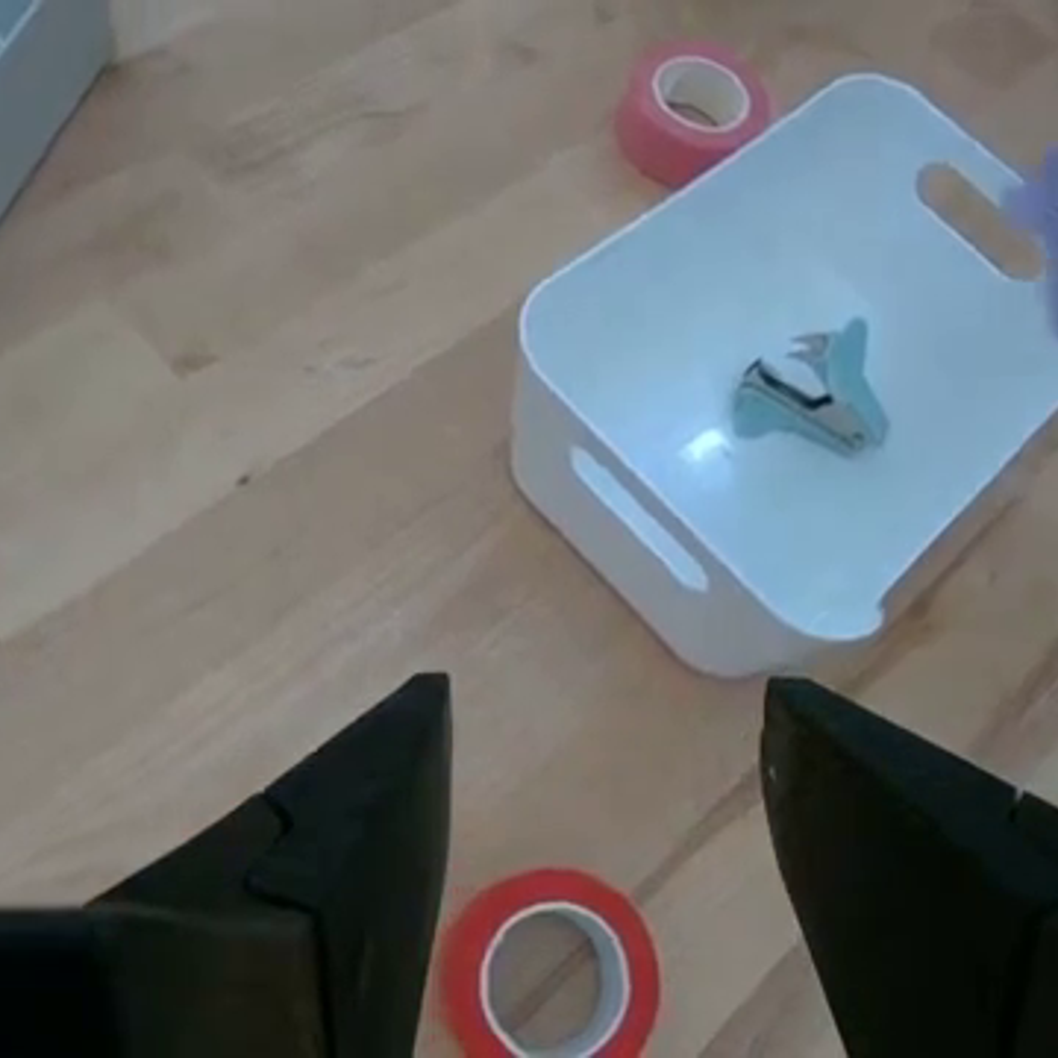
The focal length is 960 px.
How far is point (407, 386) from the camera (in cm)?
35.6
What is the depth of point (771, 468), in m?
0.36
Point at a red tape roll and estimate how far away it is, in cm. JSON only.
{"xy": [568, 894], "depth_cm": 27.4}
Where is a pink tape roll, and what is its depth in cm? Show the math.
Location: (697, 107)
Edge pixels: (624, 147), (744, 67)
Span in the image = sqrt((744 - 624)^2 + (147 - 67)^2) = 144 px
Physical span: about 6.3 cm
Distance from the camera = focal length * physical span / span in the image = 960 * 6.3 / 144 = 42.0 cm
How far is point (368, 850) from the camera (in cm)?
6.9
